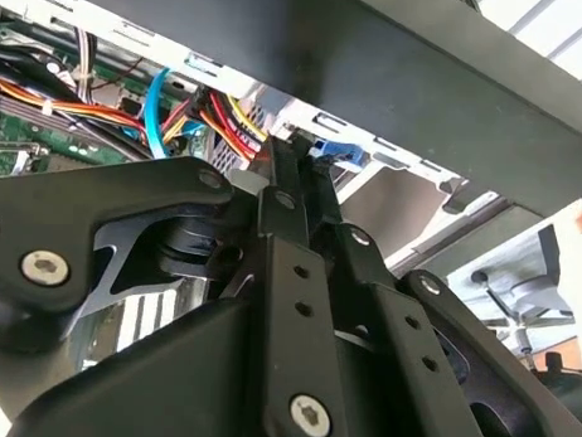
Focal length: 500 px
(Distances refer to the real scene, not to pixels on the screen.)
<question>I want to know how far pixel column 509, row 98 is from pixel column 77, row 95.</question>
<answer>The direct distance between pixel column 509, row 98 and pixel column 77, row 95 works out to 22.9 cm.</answer>
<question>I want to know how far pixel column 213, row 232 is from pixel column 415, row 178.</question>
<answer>The direct distance between pixel column 213, row 232 and pixel column 415, row 178 works out to 18.2 cm.</answer>
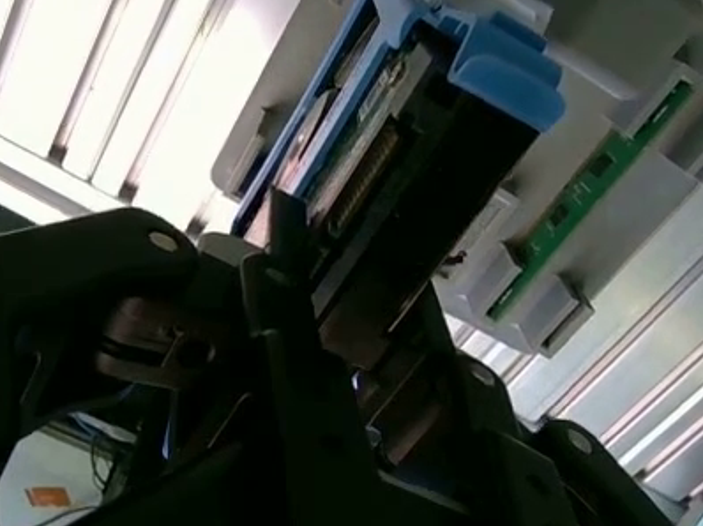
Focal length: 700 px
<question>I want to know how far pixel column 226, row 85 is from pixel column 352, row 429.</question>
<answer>The direct distance between pixel column 226, row 85 and pixel column 352, row 429 works out to 27.7 cm.</answer>
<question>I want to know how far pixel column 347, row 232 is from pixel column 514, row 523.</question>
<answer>The direct distance between pixel column 347, row 232 and pixel column 514, row 523 works out to 6.3 cm.</answer>
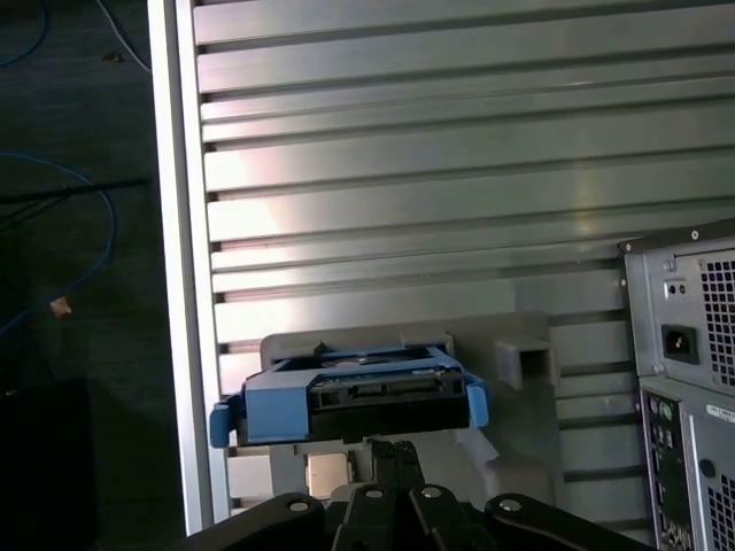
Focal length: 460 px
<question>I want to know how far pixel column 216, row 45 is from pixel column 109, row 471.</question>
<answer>The direct distance between pixel column 216, row 45 and pixel column 109, row 471 works out to 117.3 cm.</answer>
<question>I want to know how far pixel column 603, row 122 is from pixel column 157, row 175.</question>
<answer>The direct distance between pixel column 603, row 122 and pixel column 157, row 175 works out to 112.4 cm.</answer>
